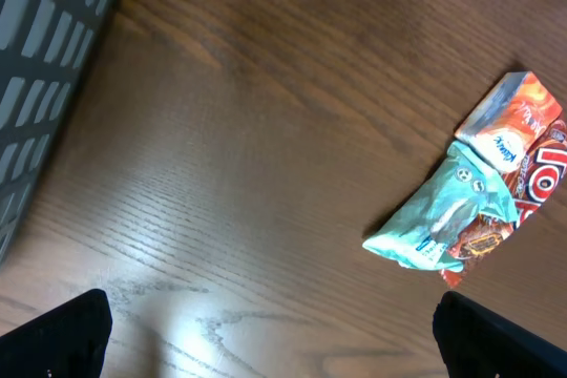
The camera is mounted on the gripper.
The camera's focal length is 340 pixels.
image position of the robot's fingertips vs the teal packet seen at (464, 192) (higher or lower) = lower
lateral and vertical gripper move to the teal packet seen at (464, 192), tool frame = right: 16.2 centimeters; down: 5.4 centimeters
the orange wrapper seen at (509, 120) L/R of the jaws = right
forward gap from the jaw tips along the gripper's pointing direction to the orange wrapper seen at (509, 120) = 20.6 centimeters
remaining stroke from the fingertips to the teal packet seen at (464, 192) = 18.1 centimeters
